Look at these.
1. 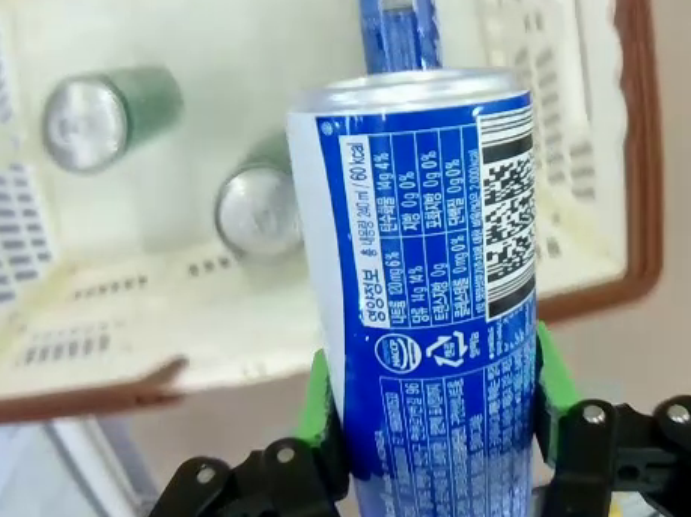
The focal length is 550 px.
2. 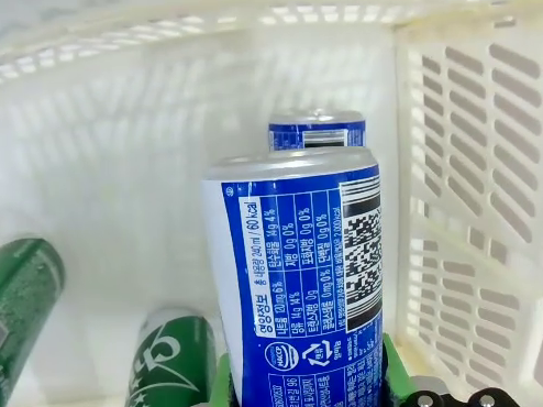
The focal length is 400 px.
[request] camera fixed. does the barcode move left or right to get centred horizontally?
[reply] left
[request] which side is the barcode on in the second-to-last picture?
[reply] right
